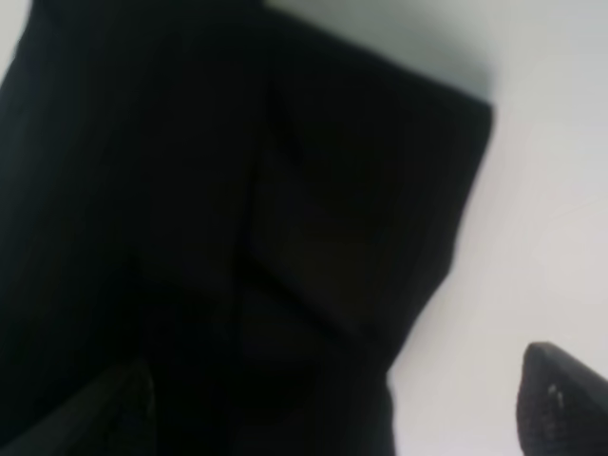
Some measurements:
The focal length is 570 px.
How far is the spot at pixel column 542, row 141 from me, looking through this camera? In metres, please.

Depth: 0.244 metres.

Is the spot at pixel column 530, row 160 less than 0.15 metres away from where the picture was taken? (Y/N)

N

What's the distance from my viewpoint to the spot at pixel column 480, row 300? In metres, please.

It's about 0.247 metres away.

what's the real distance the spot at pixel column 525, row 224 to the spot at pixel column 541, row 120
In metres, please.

roughly 0.044 metres

